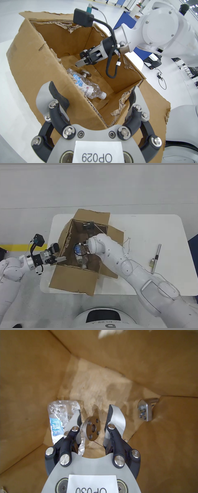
the point at [23, 29] z-depth:
15.2 centimetres
extra camera distance the point at [18, 64] compared to the point at [47, 122]:
8.2 centimetres
the point at [76, 76] distance from lens:
25.4 centimetres
more remote of the point at [156, 24] and the point at [129, 128]:
the point at [156, 24]
the point at [149, 126] depth (from camera):
7.5 centimetres
point-to-point distance the point at [18, 64]–the point at [156, 24]:
31.4 centimetres
